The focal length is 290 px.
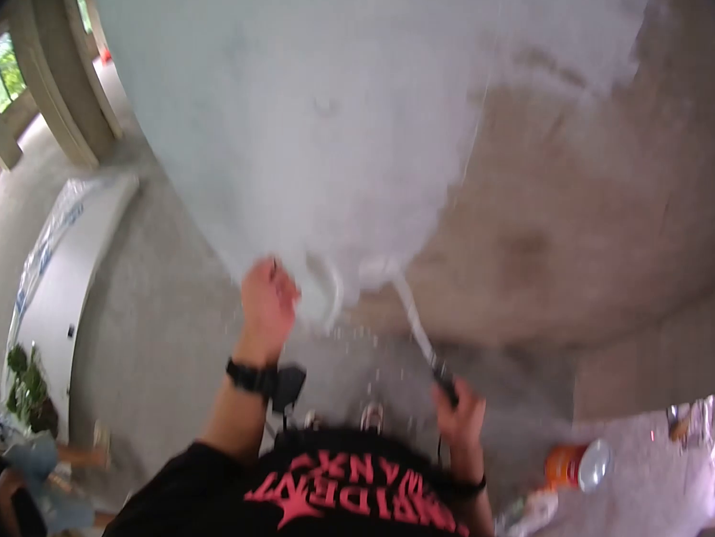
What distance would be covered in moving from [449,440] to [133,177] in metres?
2.746

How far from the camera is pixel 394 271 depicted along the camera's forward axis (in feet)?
1.223

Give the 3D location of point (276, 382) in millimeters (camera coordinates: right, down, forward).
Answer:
(-104, 146, 348)

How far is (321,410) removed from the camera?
1325mm

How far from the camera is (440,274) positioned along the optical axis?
86.7 cm

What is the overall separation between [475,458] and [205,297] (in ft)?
4.955

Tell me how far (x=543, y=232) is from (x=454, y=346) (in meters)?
0.924

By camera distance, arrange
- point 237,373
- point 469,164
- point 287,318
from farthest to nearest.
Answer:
point 469,164 → point 287,318 → point 237,373

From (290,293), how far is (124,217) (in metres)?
2.405

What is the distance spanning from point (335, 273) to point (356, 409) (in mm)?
1058

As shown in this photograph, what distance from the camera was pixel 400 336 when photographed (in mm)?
1501

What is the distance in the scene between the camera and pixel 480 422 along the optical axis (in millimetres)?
364

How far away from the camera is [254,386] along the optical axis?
0.333 meters

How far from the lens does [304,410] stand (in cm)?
132.7

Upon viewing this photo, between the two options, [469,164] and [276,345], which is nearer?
[276,345]

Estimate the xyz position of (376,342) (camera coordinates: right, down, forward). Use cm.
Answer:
(9.7, 38.8, 149.9)

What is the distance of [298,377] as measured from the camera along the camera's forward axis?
0.348 metres

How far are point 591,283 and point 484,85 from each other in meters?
0.955

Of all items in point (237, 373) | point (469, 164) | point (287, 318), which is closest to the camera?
point (237, 373)

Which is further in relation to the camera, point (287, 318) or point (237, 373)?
point (287, 318)

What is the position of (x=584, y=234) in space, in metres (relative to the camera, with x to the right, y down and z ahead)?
(0.600, -0.090, 0.604)

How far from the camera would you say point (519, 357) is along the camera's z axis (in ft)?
4.659
